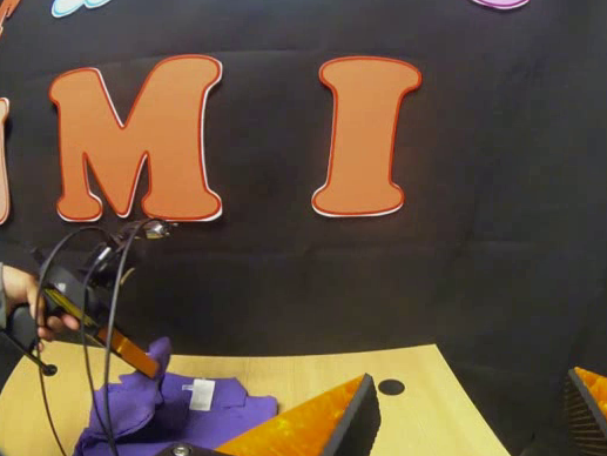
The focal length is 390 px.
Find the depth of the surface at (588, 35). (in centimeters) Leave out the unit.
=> 47.7
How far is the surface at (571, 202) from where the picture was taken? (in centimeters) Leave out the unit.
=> 60.6
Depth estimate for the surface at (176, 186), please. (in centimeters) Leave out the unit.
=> 60.9
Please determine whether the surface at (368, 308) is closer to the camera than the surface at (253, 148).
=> no
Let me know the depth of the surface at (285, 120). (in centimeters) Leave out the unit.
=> 57.0
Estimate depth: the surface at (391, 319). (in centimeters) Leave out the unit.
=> 74.5
